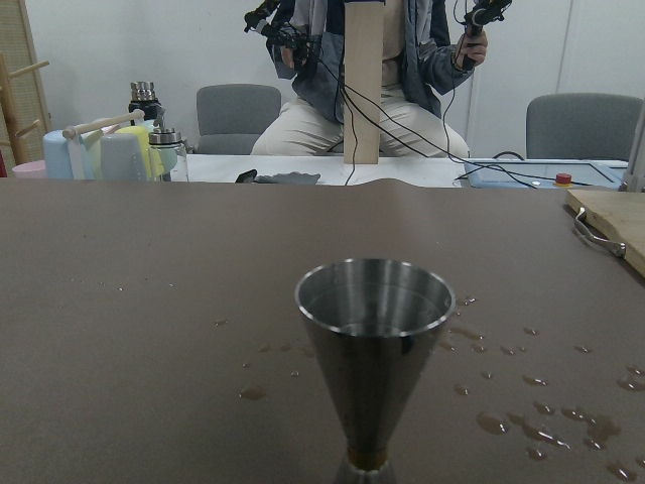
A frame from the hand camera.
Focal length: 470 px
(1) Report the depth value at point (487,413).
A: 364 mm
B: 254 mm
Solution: B: 254 mm
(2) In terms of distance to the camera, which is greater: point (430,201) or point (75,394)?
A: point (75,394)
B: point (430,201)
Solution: B: point (430,201)
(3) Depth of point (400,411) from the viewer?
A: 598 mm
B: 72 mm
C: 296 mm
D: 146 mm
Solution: D: 146 mm
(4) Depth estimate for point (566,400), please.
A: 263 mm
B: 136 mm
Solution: A: 263 mm
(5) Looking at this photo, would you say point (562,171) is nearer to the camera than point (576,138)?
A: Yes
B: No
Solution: A: Yes
